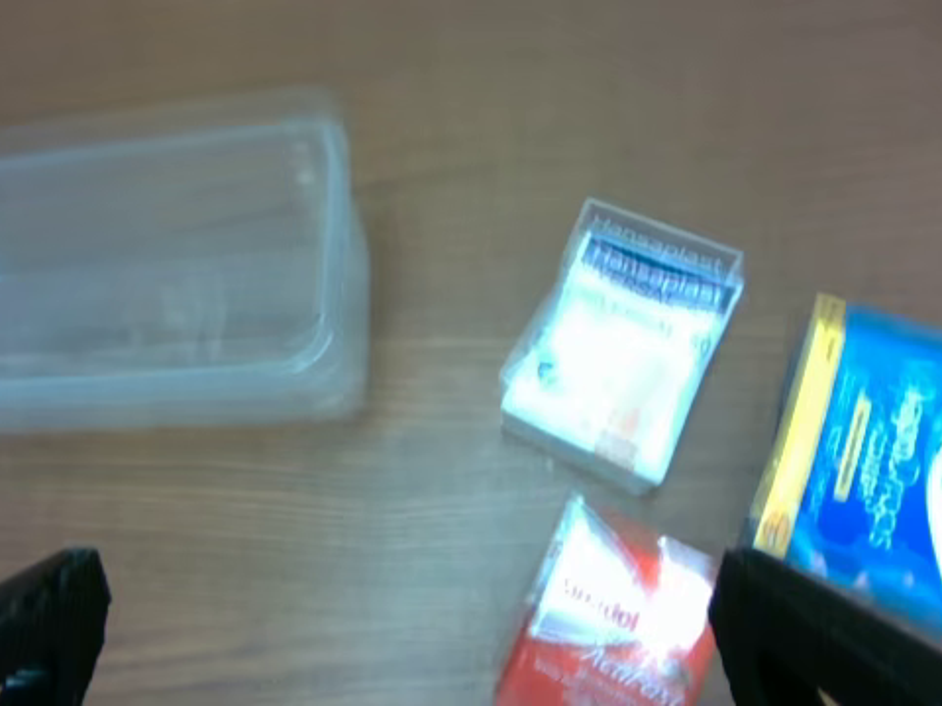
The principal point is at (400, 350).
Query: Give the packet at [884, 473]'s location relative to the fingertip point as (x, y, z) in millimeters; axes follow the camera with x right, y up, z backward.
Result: (201, -16, -167)
